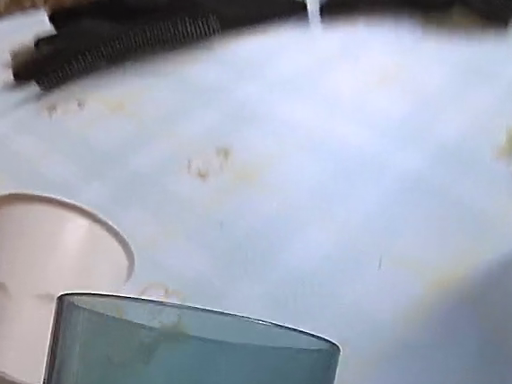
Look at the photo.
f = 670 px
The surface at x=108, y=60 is 0.0 centimetres above the work surface.
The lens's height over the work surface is 20.1 centimetres.
